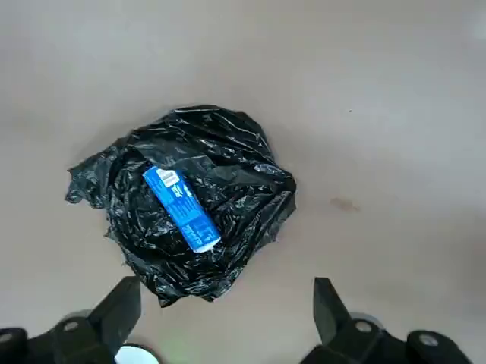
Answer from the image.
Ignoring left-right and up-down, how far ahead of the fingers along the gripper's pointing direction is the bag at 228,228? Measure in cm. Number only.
43.8

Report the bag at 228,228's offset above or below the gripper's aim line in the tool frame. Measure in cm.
9.2 down

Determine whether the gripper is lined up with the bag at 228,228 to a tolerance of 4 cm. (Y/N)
N.

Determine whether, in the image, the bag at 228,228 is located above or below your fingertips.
Above.

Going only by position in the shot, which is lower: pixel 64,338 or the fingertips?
Pixel 64,338.

